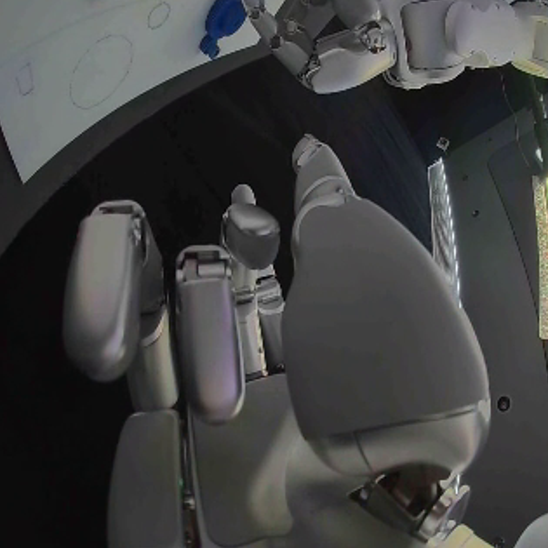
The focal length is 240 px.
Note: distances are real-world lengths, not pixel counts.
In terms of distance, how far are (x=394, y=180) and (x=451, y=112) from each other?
170.8 cm

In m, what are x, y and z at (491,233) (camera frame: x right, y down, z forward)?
(2.068, -0.239, 1.599)

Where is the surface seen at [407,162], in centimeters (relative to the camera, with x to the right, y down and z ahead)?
(136.9, -89.8, 201.7)

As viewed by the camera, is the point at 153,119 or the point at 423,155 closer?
the point at 153,119

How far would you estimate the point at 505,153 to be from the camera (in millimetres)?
1689

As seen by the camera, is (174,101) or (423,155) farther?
(423,155)

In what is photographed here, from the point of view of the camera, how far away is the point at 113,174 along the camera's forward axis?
269mm

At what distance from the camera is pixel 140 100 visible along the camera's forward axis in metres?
0.254

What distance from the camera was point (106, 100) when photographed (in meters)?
0.178

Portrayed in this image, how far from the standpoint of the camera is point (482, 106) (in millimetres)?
1853

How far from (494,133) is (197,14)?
3.570m

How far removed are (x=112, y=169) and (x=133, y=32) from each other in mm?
168

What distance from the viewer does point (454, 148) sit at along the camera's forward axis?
2365mm

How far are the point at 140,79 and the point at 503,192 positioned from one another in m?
2.918

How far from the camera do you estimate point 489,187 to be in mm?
1762

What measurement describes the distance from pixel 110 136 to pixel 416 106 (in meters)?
3.157

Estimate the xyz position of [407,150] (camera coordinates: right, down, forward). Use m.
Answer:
(1.454, -1.063, 2.116)

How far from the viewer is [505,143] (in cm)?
171.9

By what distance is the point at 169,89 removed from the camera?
294 millimetres

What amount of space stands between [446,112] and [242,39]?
311.9 centimetres
